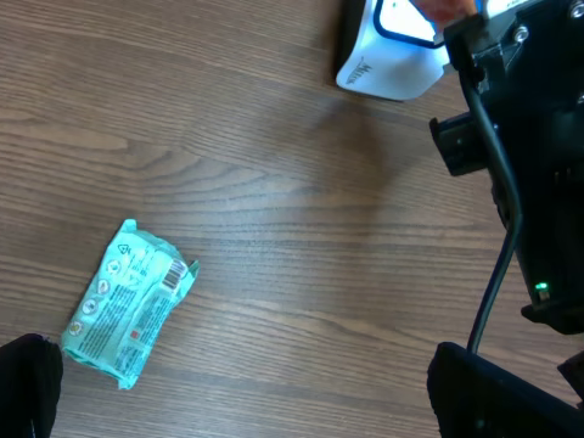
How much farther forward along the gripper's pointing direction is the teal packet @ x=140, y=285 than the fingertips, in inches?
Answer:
about 8.0 inches
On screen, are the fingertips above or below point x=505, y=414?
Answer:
above
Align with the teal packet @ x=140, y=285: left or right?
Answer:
left
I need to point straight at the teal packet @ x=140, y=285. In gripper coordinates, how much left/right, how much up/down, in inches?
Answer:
3.3 inches left and 4.9 inches down
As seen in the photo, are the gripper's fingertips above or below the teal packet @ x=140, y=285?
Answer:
below
